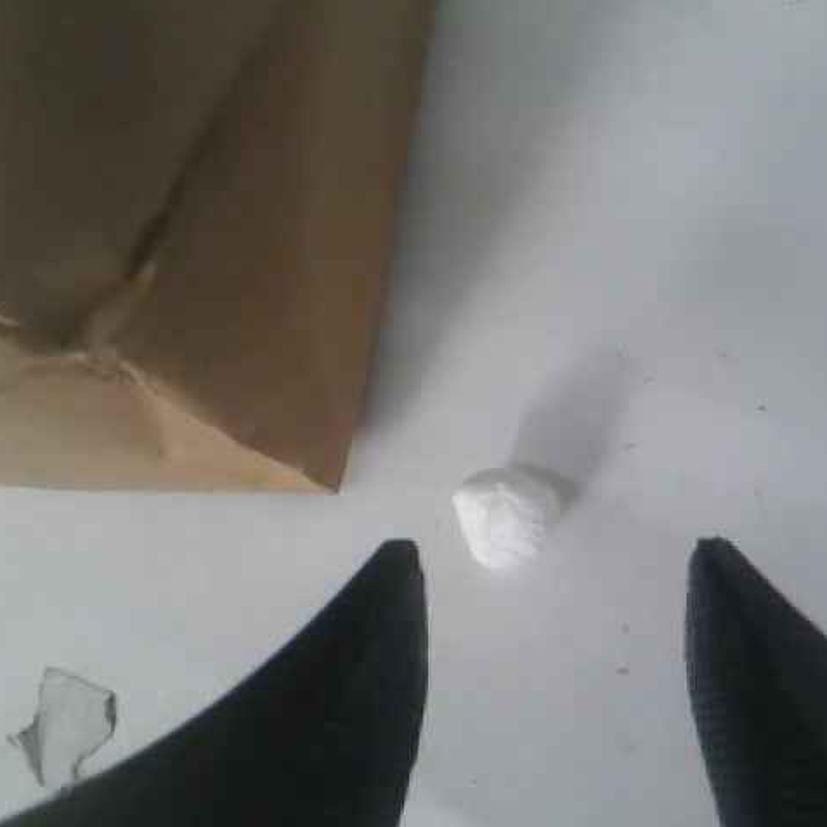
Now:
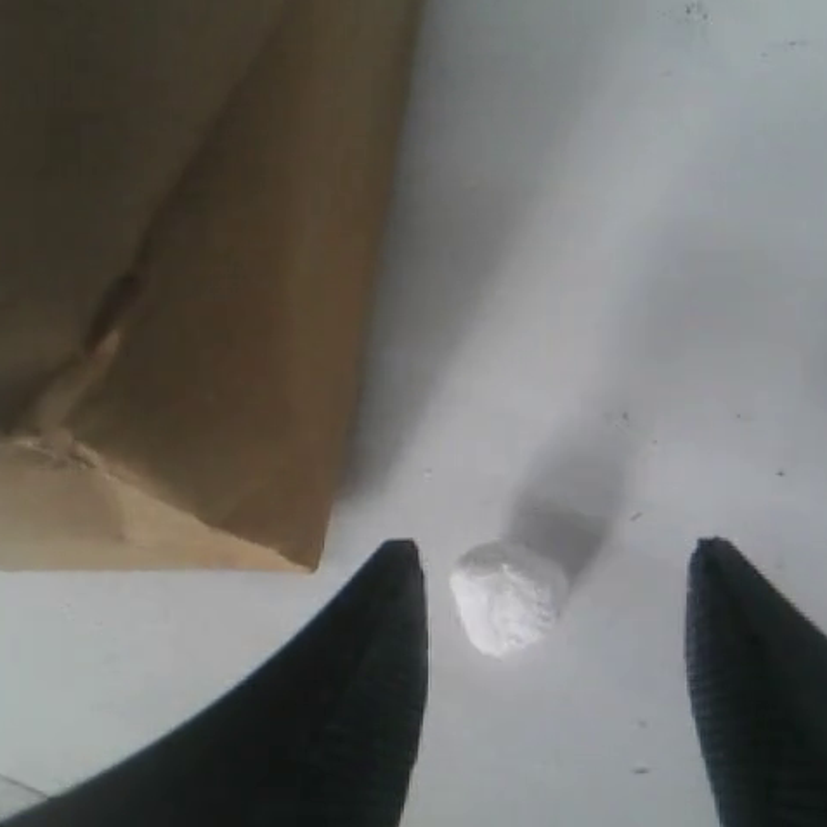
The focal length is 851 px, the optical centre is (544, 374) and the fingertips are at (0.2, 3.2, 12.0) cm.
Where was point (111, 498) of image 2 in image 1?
[152, 412]
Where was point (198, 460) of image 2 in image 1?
[227, 383]
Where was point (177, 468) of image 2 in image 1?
[209, 389]
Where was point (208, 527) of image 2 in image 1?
[238, 444]
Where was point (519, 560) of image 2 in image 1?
[516, 481]
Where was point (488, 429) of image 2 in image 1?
[495, 368]
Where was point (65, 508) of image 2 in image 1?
[113, 422]
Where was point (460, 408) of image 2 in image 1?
[470, 350]
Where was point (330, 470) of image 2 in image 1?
[348, 402]
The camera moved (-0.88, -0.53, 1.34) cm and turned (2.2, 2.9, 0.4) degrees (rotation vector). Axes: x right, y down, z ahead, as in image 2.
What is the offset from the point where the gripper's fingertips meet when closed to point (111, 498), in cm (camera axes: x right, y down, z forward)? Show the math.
Same point in image 1: (152, 412)
Lens distortion: small
Without the rotation = (152, 412) rotated by (-2.2, -2.9, -0.4) degrees = (98, 449)
Disparity in y = 449 - 498 = -49 px
Pixels from centre = 449 - 374 = 75 px
Depth = (focal length · move down - pixels from centre · move ahead) / disparity = (851 · (-0.53) - 75 · 1.34) / (-49) = (-451.03 - 100.5) / (-49) = -551.53 / (-49) = 11.3 cm
Right of the camera = (x - centre x) · depth / focal length = (111 - 544) · 11.3 / 851 = -5.7 cm
Down from the camera = (y - centre y) · depth / focal length = (498 - 374) · 11.3 / 851 = 1.6 cm
Offset = (right, down, depth) - fingertips = (-5.7, 1.6, 11.3) - (0.2, 3.2, 12.0) = (-5.9, -1.6, -0.7) cm
If I closed now, would that point be between the fingertips? no
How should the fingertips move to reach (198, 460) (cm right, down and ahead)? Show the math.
Same point in image 1: (227, 383)
Lens distortion: small
Without the rotation = (227, 383) rotated by (-2.2, -2.9, -0.4) degrees = (177, 419)
Disparity in y = 419 - 460 = -41 px
Pixels from centre = 419 - 374 = 45 px
Depth = (focal length · move down - pixels from centre · move ahead) / disparity = (851 · (-0.53) - 45 · 1.34) / (-41) = (-451.03 - 60.3) / (-41) = -511.33 / (-41) = 12.5 cm
Right of the camera = (x - centre x) · depth / focal length = (198 - 544) · 12.5 / 851 = -5.1 cm
Down from the camera = (y - centre y) · depth / focal length = (460 - 374) · 12.5 / 851 = 1.3 cm
Offset = (right, down, depth) - fingertips = (-5.1, 1.3, 12.5) - (0.2, 3.2, 12.0) = (-5.3, -1.9, 0.5) cm
If I closed now, would that point be between the fingertips? no
